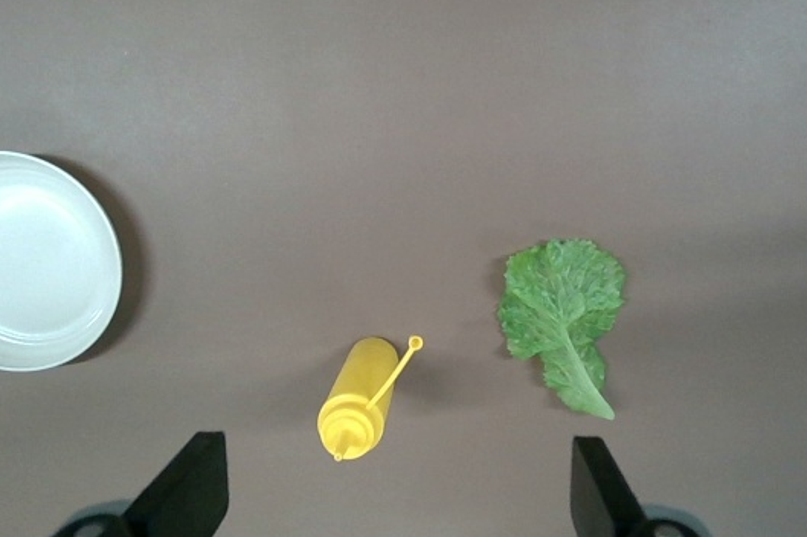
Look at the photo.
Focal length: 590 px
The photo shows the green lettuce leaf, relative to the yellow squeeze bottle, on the right.
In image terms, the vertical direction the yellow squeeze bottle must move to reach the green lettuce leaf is up.
